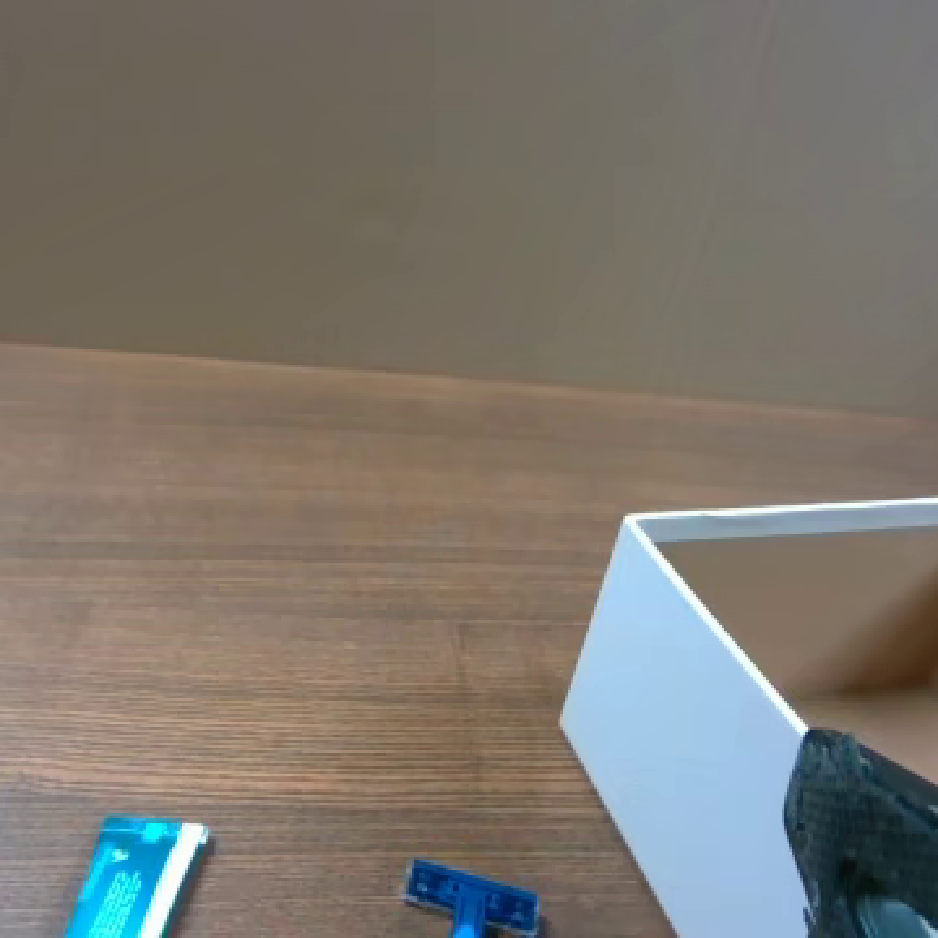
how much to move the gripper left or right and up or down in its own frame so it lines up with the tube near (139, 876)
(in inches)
2.9 in to the left, 5.7 in down

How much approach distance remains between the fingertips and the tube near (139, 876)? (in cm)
10.0 cm

